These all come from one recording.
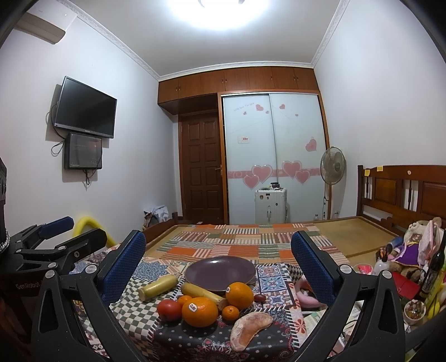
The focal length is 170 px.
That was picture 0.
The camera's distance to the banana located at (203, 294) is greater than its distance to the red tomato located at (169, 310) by 5.7 centimetres.
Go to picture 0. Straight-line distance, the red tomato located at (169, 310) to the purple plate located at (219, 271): 23.0 centimetres.
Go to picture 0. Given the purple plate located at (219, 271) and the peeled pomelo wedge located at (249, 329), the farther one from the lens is the purple plate.
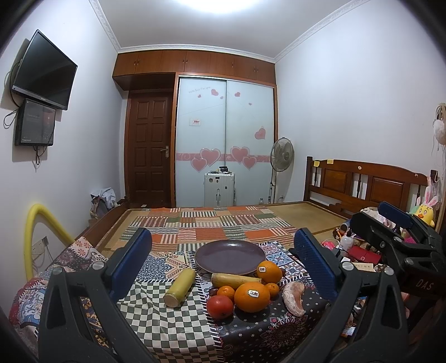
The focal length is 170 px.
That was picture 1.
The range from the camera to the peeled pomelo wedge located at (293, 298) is 26.0 centimetres.
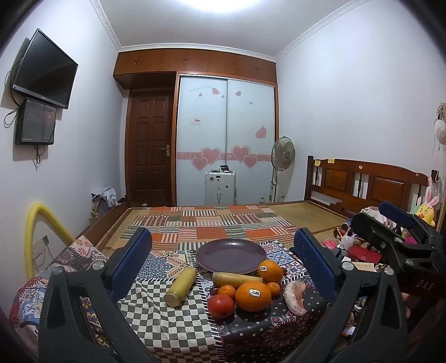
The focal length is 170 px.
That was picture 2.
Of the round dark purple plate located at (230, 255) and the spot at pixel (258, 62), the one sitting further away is the spot at pixel (258, 62).
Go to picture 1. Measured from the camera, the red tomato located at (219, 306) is 23.6 centimetres away.
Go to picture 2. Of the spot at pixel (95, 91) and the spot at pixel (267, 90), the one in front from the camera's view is the spot at pixel (95, 91).
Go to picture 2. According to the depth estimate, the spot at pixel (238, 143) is 241.5 centimetres from the camera.
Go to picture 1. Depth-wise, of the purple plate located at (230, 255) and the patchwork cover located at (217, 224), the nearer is the purple plate.
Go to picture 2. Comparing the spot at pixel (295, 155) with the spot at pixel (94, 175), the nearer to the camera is the spot at pixel (94, 175).
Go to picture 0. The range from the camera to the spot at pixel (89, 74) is 105.4 centimetres.
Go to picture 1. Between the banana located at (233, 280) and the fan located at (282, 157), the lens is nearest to the banana.
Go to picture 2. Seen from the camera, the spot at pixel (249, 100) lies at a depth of 235.4 centimetres.
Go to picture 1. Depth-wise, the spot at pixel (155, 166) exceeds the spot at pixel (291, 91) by 71.5 centimetres.
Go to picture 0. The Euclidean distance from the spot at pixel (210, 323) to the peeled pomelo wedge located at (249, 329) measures 7.0 centimetres.
